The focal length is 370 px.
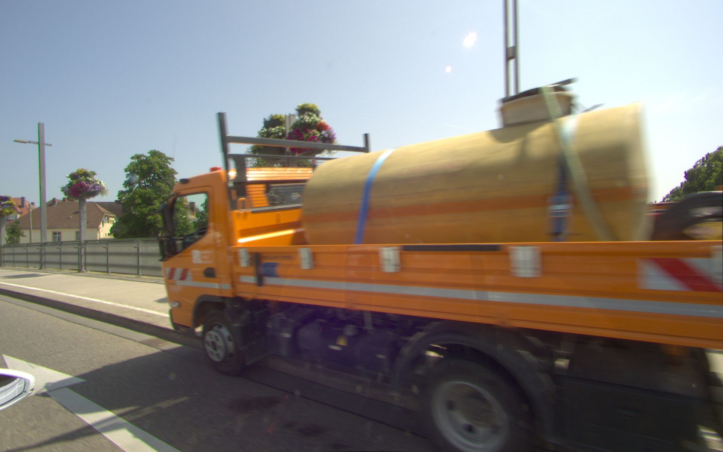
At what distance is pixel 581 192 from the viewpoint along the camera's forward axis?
2.11 metres

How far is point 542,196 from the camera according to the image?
223 cm

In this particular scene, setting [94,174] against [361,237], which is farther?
[94,174]

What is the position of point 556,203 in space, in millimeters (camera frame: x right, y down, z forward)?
(1105, -160, 2102)

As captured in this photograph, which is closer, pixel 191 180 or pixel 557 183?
pixel 557 183

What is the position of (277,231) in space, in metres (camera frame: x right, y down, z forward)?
(-0.86, -0.02, 3.75)

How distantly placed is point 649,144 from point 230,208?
335cm

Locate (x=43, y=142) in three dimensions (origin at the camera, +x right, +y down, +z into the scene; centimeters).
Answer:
(-1587, -433, 1843)

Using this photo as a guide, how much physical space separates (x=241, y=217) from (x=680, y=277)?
10.0ft

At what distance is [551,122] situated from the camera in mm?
2580

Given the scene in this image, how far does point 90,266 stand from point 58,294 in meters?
7.32

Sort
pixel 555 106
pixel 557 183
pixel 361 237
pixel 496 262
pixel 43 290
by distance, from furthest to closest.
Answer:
1. pixel 43 290
2. pixel 361 237
3. pixel 555 106
4. pixel 557 183
5. pixel 496 262

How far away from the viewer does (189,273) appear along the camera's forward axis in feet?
13.5

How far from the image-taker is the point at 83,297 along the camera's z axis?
8480 millimetres

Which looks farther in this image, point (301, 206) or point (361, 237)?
point (301, 206)

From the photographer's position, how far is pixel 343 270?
8.53ft

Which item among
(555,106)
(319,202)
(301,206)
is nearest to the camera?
(555,106)

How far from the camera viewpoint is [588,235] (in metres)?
2.18

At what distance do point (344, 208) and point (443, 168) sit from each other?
0.85 m

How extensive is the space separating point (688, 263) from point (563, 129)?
105 centimetres

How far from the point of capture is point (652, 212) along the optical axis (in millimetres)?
2097

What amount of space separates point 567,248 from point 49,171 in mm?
23471

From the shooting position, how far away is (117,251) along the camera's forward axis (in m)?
13.9
